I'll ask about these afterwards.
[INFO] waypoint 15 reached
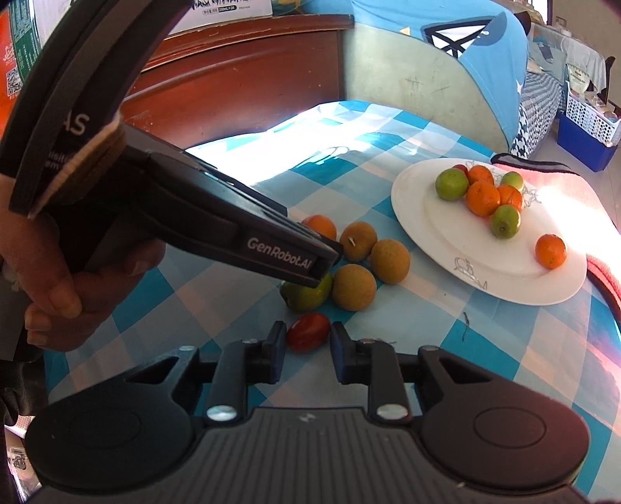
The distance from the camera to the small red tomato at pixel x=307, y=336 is 15 cm.
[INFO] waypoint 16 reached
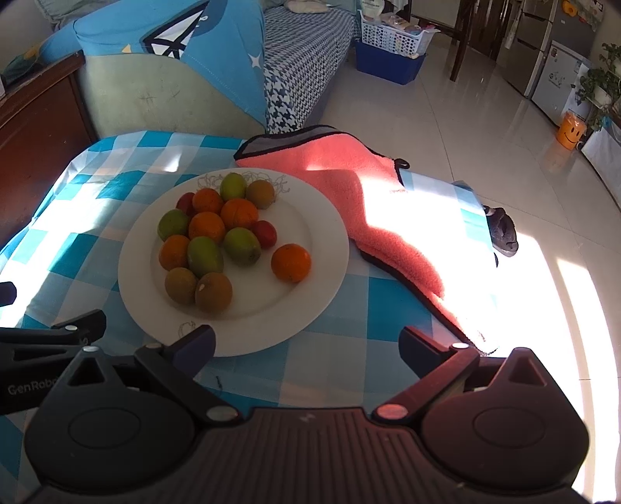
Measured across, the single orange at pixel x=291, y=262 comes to 3 cm.
